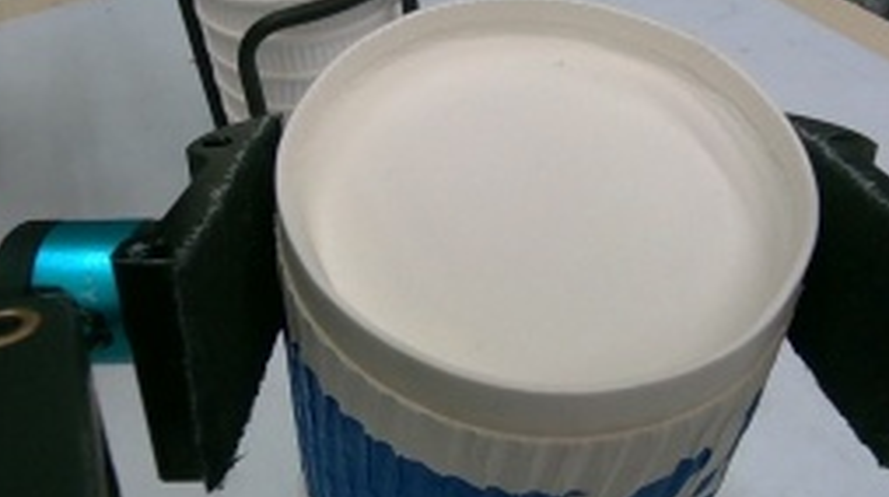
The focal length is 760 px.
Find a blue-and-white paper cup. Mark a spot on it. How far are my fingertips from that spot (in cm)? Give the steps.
Where the fingertips would meet: at (522, 266), depth: about 11.2 cm
Blue-and-white paper cup: at (547, 194), depth: about 8.7 cm
Forward = object depth - fingertip depth = 8.7 - 11.2 = -2.5 cm
Right of the fingertips: about 0.1 cm
Down from the fingertips: about -1.0 cm
Total distance = sqrt(forward^2 + right^2 + down^2) = sqrt((-2.5)^2 + 0.1^2 + (-1.0)^2) = 2.7 cm
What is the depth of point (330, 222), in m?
0.084
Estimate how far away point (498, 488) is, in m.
0.077
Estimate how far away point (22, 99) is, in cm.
44.4
